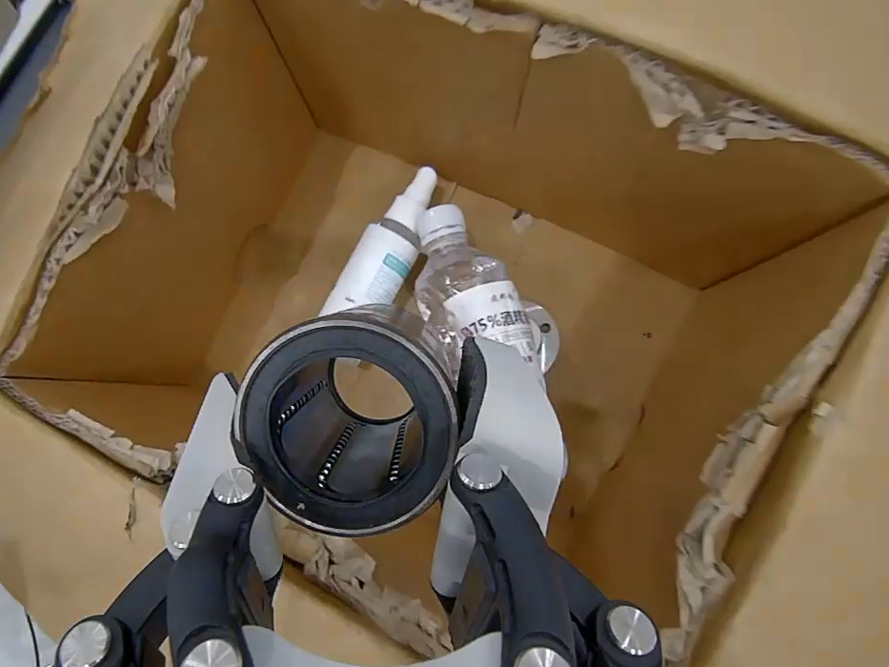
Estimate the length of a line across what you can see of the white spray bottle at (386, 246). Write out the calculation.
Physical size ≈ 3.7 cm
Opposite edges: (363, 234), (415, 263)
Size in the image = √((415 - 363)² + (263 - 234)²) = 60 px
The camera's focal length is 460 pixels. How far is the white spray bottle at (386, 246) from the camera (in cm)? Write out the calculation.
Depth = focal length · physical size / size in the image = 460 · 3.7 / 60 = 28.4 cm
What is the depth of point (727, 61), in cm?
15.2
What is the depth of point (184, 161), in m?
0.229
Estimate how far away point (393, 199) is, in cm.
32.5
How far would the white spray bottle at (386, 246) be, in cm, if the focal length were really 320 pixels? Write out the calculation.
Depth = focal length · physical size / size in the image = 320 · 3.7 / 60 = 19.7 cm
